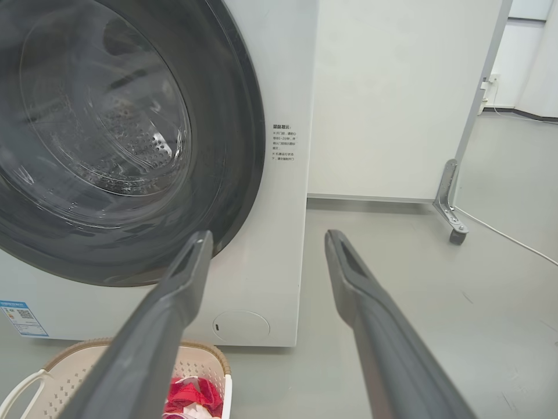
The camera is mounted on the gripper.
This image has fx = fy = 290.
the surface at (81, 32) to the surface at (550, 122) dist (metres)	4.055
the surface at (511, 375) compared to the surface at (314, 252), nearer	surface at (511, 375)
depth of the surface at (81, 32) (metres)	0.348
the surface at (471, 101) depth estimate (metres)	0.908
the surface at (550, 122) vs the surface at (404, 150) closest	surface at (404, 150)
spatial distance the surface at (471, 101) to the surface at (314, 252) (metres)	0.679
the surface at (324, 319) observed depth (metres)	0.672
